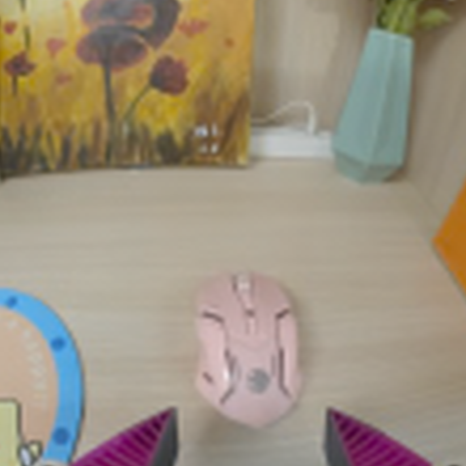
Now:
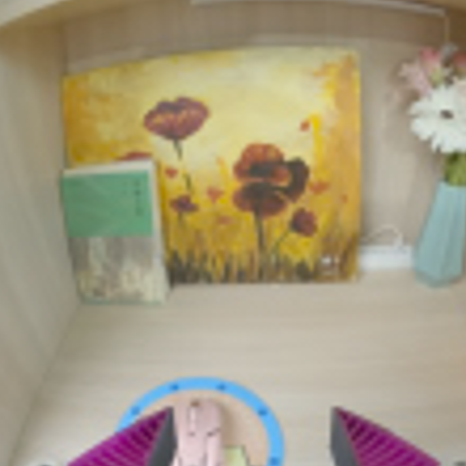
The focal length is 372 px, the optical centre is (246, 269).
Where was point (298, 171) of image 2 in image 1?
[166, 8]
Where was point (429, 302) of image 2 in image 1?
[358, 200]
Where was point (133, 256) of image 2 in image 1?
out of view
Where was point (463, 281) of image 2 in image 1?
[406, 179]
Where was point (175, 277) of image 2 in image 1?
[5, 165]
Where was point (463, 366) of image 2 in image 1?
[417, 286]
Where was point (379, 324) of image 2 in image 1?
[277, 218]
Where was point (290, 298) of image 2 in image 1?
[147, 185]
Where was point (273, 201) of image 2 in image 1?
[128, 48]
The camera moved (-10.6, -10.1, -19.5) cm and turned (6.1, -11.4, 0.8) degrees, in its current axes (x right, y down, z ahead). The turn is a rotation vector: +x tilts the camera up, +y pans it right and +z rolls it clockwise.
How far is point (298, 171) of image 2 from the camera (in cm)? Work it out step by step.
Match in image 1: (166, 8)
Lens distortion: too large to triangulate
Depth ≈ 56.8 cm
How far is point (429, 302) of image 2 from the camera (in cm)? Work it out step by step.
Match in image 1: (358, 200)
Lens distortion: too large to triangulate
Depth ≈ 59.6 cm
